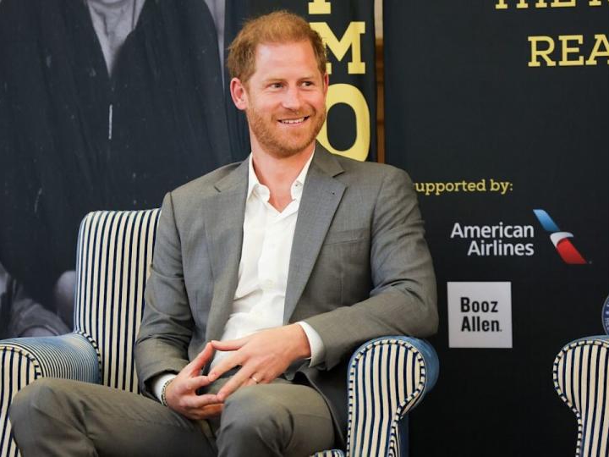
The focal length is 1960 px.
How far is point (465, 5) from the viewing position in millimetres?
7305

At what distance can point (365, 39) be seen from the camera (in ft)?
24.2

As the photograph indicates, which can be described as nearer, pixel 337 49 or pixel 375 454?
pixel 375 454

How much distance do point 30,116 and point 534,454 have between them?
2.35 meters

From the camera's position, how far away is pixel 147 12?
762 centimetres

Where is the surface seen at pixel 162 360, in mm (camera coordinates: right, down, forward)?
(-389, 361, 5365)

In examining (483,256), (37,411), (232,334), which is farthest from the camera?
(483,256)

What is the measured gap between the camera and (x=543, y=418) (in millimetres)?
7287

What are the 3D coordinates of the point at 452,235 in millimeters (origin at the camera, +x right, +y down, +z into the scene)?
(554, 27, 7324)

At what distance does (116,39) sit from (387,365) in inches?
128

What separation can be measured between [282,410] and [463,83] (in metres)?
3.03

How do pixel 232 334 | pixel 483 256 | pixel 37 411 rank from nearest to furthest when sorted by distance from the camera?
pixel 37 411, pixel 232 334, pixel 483 256

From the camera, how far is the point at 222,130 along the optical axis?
7.59m

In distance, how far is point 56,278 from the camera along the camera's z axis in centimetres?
775

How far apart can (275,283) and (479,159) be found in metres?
1.94

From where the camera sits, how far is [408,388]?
184 inches

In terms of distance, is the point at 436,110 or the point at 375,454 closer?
the point at 375,454

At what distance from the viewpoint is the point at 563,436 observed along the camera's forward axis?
726 cm

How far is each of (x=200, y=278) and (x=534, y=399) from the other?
6.70 feet

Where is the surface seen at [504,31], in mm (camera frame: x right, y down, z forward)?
(742, -729, 7276)

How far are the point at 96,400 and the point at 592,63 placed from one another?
3.03 metres

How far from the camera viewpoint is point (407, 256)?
5.38 meters
